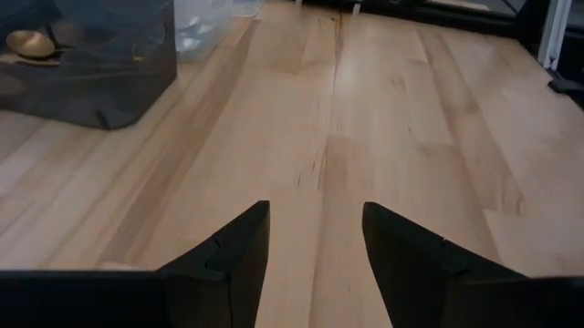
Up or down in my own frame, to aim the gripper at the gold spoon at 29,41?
up
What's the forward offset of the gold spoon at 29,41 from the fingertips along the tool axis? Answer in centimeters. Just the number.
24.6
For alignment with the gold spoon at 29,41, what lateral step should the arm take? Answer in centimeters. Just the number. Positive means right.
-29.7
